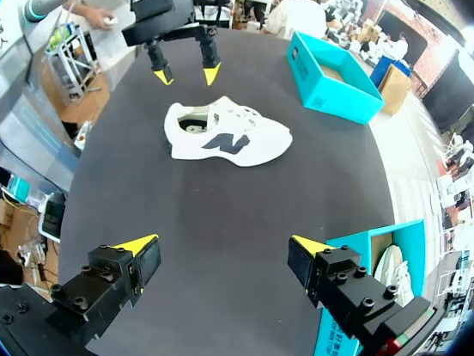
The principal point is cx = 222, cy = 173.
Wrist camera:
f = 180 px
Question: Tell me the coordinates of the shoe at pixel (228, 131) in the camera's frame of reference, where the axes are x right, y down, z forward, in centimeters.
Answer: (0.7, -7.9, 33.7)

